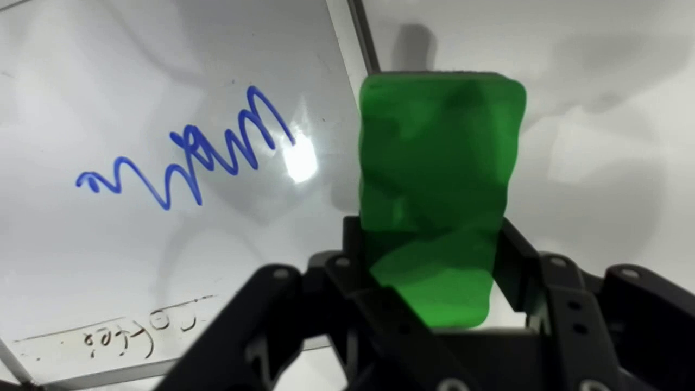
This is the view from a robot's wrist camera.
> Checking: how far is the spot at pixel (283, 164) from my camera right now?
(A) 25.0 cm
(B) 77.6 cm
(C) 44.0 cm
A
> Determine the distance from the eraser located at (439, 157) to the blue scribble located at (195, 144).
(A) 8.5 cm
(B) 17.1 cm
B
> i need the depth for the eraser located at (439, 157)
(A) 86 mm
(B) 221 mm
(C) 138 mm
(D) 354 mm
C
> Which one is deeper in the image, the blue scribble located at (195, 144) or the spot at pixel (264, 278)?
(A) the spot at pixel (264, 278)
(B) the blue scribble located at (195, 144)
B
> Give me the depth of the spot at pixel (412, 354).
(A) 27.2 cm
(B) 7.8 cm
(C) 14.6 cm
B
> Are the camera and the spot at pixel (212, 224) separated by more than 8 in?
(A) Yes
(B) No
A
